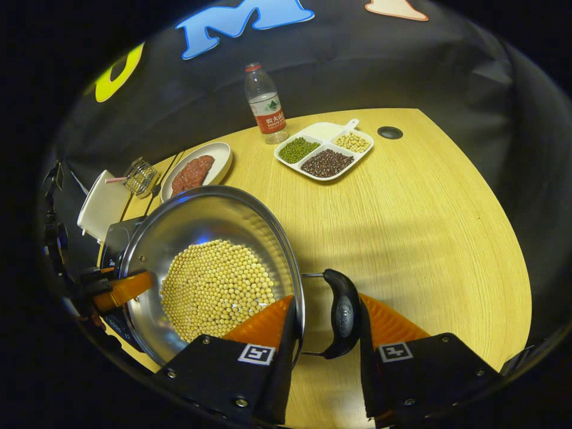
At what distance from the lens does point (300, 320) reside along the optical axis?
0.359 ft

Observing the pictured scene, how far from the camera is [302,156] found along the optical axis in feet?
1.096

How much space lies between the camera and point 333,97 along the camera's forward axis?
1.318 ft

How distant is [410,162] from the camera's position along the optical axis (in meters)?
0.266

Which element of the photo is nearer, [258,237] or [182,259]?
[258,237]

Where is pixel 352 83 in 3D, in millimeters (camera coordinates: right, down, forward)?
(144, -380, 353)

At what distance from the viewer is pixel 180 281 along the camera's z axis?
233mm

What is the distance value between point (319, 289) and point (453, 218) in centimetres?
21.3

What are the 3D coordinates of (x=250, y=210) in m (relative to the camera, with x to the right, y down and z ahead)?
(-0.035, -0.005, 0.186)

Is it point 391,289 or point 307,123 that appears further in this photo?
point 307,123

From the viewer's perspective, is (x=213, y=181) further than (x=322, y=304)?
Yes

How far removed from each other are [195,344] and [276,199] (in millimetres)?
266

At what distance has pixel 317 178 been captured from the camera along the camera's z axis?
28.2cm

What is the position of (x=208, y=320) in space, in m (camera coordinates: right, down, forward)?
(-0.104, 0.145, 0.191)

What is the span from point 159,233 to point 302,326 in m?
0.239

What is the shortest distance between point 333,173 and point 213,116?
17.51 inches

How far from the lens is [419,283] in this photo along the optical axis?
0.163 m

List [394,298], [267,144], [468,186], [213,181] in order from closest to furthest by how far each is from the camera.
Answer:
[394,298] < [468,186] < [213,181] < [267,144]

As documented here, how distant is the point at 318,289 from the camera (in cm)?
20.3

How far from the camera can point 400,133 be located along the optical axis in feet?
1.037

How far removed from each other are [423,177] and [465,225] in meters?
0.112

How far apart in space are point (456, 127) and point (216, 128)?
2.419ft

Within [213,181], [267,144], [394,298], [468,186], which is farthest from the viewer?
[267,144]
